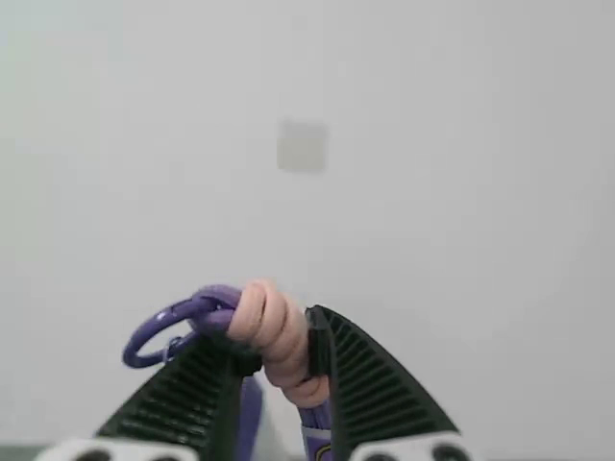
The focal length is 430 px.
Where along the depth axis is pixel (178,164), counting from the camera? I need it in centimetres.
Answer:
51.0 centimetres
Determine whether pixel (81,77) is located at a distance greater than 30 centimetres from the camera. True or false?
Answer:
true
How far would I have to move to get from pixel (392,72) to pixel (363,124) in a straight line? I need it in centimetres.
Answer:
7.3 centimetres
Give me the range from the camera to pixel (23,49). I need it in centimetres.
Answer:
50.9 centimetres
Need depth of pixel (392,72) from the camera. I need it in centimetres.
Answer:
52.7 centimetres
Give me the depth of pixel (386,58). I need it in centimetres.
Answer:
52.7 centimetres
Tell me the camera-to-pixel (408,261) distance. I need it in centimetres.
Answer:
52.0 centimetres
